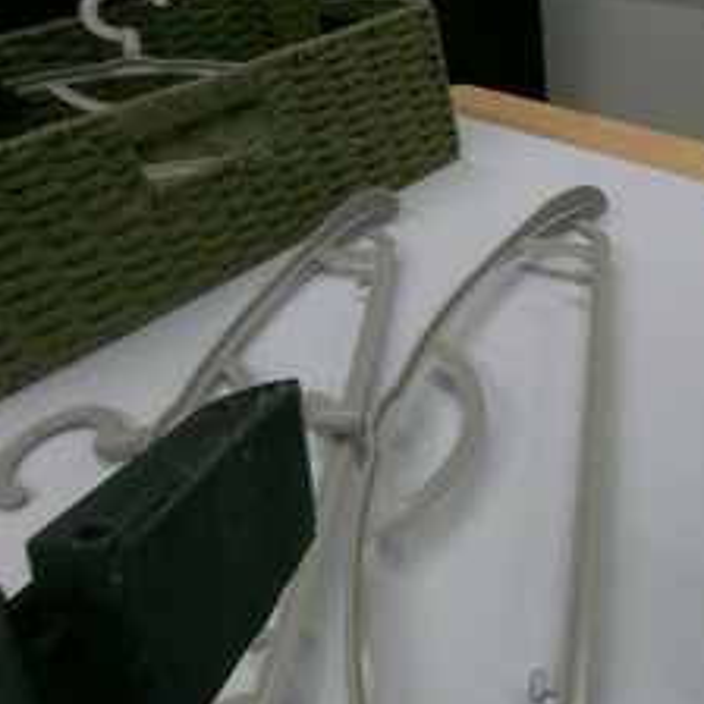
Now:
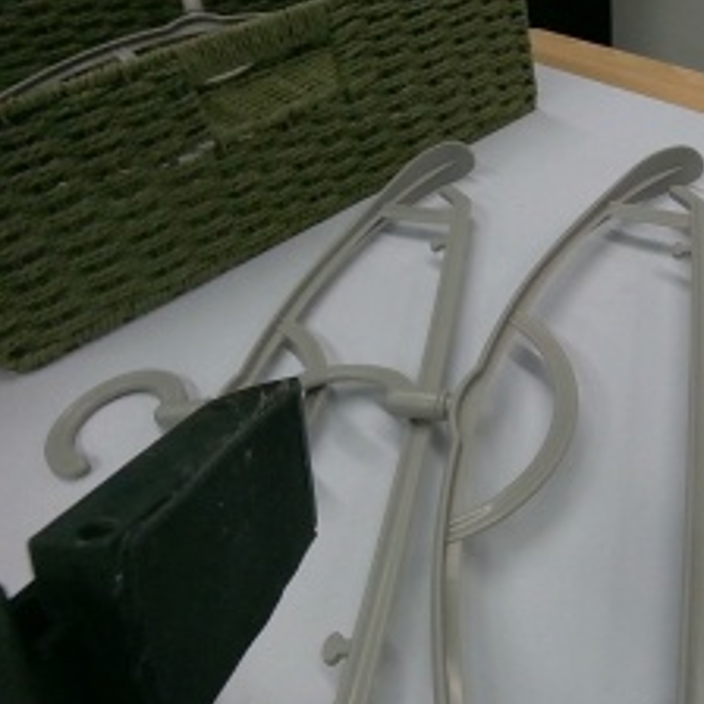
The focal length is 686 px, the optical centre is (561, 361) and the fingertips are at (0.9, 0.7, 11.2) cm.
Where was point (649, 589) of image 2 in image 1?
[545, 570]
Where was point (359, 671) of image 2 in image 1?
[279, 655]
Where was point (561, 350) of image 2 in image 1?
[472, 369]
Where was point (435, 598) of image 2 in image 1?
[350, 588]
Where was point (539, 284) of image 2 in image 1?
[453, 312]
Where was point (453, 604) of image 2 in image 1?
[366, 592]
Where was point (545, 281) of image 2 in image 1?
[459, 309]
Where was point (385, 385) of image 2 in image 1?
[311, 406]
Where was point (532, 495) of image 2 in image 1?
[441, 495]
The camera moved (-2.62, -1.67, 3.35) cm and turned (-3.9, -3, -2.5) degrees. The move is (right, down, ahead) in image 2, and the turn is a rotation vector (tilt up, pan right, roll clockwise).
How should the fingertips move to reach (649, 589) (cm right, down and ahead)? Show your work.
Match in image 1: (545, 570)
Lens distortion: small
Corrected for the turn = (545, 570) rotated by (3.9, 3, 2.5) degrees = (573, 520)
Shift in x = 573 - 649 = -76 px
Pixels from centre = 573 - 561 = 12 px
Depth = (focal length * move right - pixels from centre * move ahead) / shift = (686 * (-2.62) - 12 * 3.35) / (-76) = (-1797.32 - 40.2) / (-76) = -1837.52 / (-76) = 24.2 cm
Right of the camera = (x - centre x) * depth / focal length = (649 - 561) * 24.2 / 686 = 3.1 cm
Down from the camera = (y - centre y) * depth / focal length = (589 - 361) * 24.2 / 686 = 8.0 cm
Offset = (right, down, depth) - fingertips = (3.1, 8.0, 24.2) - (0.9, 0.7, 11.2) = (2.2, 7.3, 13.0) cm
Between the fingers? no
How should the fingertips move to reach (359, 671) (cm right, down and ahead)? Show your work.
Match in image 1: (279, 655)
Lens distortion: small
Corrected for the turn = (279, 655) rotated by (3.9, 3, 2.5) degrees = (316, 585)
Shift in y = 585 - 671 = -86 px
Pixels from centre = 585 - 361 = 224 px
Depth = (focal length * move down - pixels from centre * move ahead) / shift = (686 * (-1.67) - 224 * 3.35) / (-86) = (-1145.62 - 750.4) / (-86) = -1896.02 / (-86) = 22.0 cm
Right of the camera = (x - centre x) * depth / focal length = (359 - 561) * 22.0 / 686 = -6.5 cm
Down from the camera = (y - centre y) * depth / focal length = (671 - 361) * 22.0 / 686 = 9.9 cm
Offset = (right, down, depth) - fingertips = (-6.5, 9.9, 22.0) - (0.9, 0.7, 11.2) = (-7.4, 9.2, 10.8) cm
Between the fingers? no
